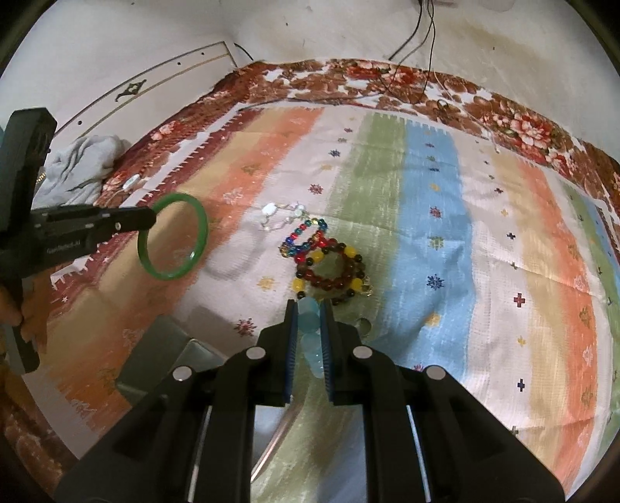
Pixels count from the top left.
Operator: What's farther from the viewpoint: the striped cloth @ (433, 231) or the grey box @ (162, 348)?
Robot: the striped cloth
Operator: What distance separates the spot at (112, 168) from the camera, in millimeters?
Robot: around 501 mm
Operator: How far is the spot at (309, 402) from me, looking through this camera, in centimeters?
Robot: around 19.2 cm
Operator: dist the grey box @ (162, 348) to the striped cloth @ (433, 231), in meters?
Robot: around 0.357 m
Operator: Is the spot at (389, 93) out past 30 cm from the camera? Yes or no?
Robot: yes
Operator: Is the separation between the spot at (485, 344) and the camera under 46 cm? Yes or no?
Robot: yes
